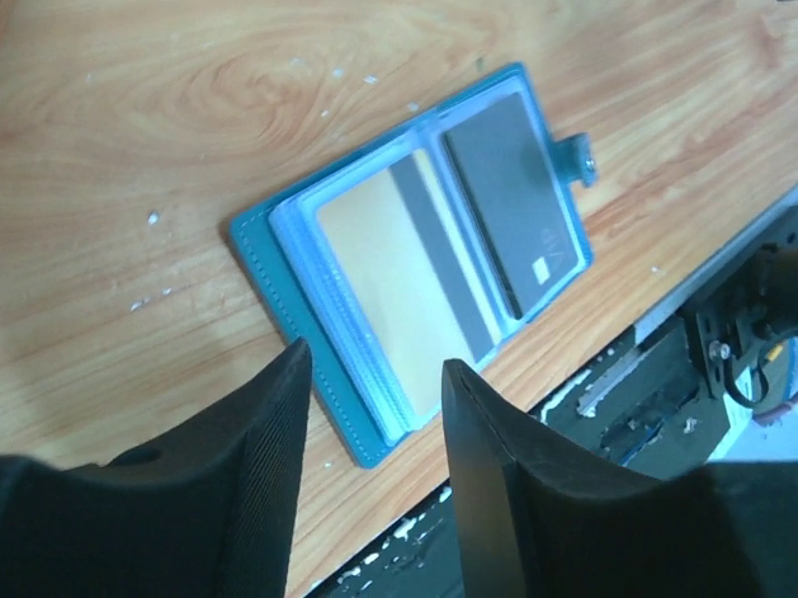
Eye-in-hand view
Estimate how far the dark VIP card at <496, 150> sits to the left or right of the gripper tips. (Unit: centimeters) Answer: Looks like 4.7 centimeters to the right.
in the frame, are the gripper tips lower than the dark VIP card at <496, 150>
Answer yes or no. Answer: Yes.
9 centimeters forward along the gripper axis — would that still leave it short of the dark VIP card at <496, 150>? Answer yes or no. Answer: Yes.
